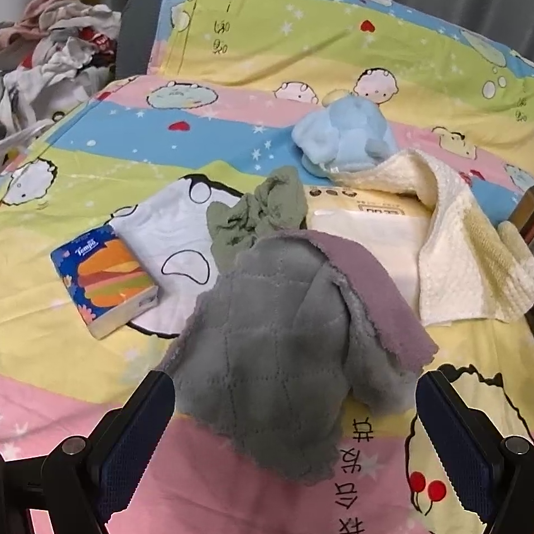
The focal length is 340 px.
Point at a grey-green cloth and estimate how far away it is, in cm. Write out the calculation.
Pixel: (276, 206)
Opposite edges: (211, 240), (303, 192)
Apparent size = sqrt((303 - 211)**2 + (240 - 192)**2) = 104 px
Actual size ~ 7.2 cm
Depth = focal length * actual size / apparent size = 340 * 7.2 / 104 = 23.5 cm
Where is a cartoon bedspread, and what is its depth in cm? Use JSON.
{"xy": [310, 35], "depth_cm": 43.7}
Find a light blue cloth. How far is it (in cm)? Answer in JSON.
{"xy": [347, 136], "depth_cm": 29.8}
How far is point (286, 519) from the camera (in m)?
0.144
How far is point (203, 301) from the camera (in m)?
0.185
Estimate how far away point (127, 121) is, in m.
0.335
